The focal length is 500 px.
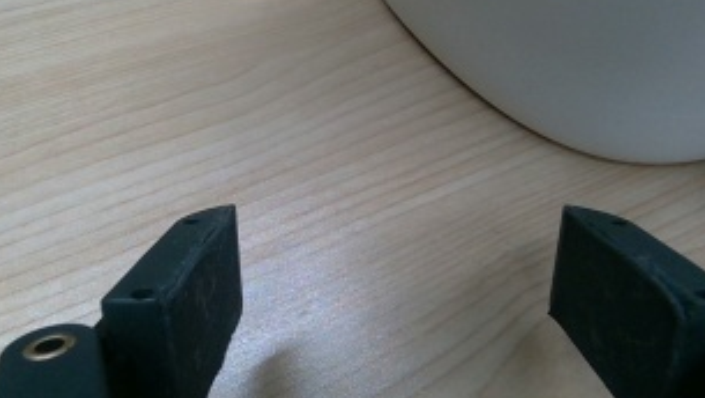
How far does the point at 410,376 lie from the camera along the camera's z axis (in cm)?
11.1

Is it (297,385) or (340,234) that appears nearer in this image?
(297,385)

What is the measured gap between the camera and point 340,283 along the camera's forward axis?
0.412 feet

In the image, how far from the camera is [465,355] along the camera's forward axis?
113 mm

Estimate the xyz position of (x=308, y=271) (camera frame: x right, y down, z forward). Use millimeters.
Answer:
(-11, 19, 128)

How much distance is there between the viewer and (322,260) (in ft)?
0.426

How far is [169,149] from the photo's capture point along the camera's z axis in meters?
0.155

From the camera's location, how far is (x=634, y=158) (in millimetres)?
140

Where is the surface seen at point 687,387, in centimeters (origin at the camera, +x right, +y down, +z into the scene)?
(4.5, 2.5, 6.6)

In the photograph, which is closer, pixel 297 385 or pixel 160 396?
pixel 160 396

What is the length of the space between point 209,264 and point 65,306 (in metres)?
0.066

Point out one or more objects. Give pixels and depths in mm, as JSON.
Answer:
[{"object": "small white bin", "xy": [599, 38], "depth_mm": 116}]

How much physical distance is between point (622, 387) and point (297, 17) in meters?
0.165

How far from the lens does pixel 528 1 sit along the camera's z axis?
12.4 cm

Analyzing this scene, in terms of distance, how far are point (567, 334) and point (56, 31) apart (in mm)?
208

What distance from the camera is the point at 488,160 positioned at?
14.7cm

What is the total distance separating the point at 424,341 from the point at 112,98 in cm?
13.1

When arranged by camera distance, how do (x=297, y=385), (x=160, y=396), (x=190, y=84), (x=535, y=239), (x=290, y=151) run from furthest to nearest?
(x=190, y=84) → (x=290, y=151) → (x=535, y=239) → (x=297, y=385) → (x=160, y=396)
